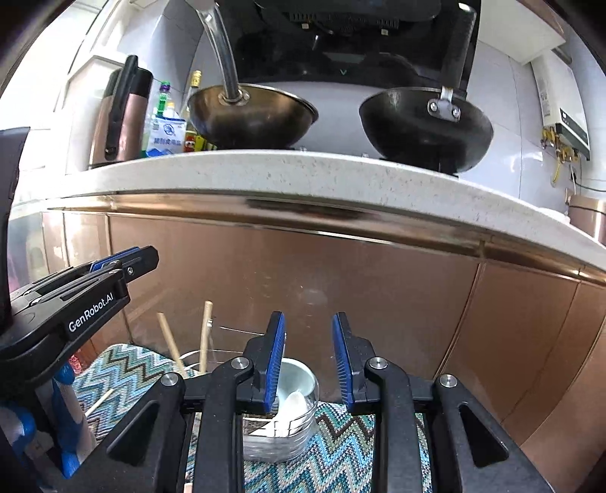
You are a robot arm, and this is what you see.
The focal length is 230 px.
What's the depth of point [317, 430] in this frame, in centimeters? Approx. 25.5 cm
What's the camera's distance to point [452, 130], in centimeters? Approx. 31.5 cm
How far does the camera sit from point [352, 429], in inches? Approx. 10.0 in
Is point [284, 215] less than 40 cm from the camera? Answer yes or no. Yes
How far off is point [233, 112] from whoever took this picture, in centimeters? Approx. 39.0 cm
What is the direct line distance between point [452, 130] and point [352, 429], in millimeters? Approx. 509 mm
